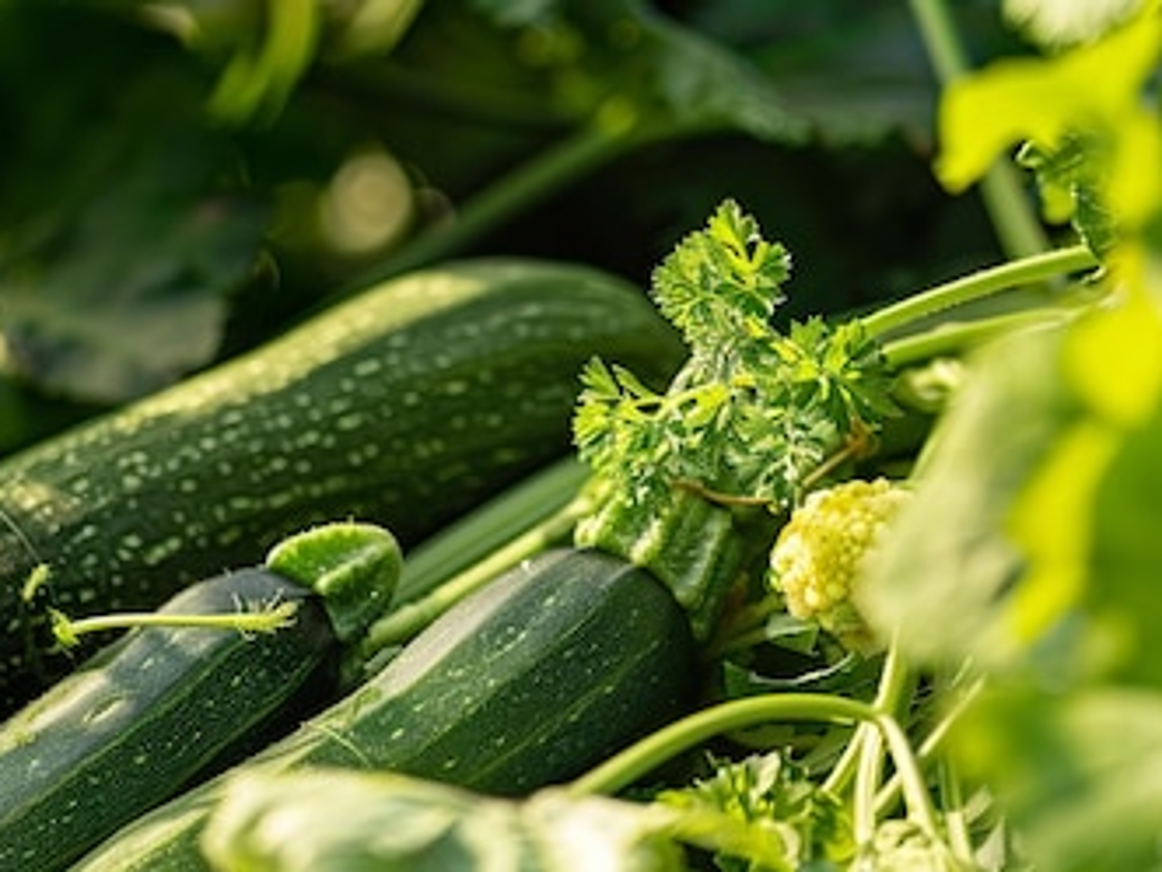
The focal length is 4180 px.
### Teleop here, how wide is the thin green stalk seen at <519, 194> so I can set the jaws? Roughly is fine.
10 millimeters

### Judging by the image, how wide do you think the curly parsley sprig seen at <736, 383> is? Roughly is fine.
55 millimeters

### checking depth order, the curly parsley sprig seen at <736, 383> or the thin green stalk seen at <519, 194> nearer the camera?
the curly parsley sprig

